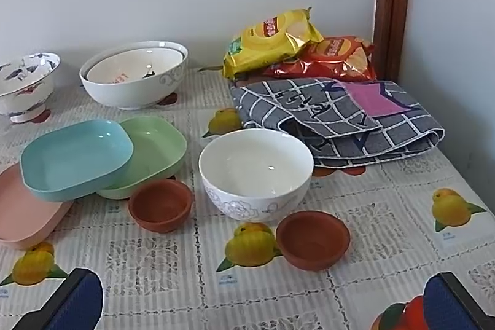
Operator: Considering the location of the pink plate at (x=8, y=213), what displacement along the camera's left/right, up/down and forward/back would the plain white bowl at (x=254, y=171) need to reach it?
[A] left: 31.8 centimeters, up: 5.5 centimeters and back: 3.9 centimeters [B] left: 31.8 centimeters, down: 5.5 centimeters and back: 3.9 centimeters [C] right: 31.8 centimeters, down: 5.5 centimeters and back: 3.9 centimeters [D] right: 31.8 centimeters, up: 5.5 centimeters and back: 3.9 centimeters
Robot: B
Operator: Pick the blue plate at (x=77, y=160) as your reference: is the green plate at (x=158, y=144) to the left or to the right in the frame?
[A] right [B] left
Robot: A
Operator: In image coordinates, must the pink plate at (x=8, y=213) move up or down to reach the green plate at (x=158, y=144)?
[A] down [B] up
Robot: B
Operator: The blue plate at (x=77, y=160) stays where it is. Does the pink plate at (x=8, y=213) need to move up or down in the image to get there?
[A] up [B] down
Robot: A
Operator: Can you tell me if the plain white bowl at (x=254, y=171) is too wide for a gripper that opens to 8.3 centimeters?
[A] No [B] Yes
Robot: B
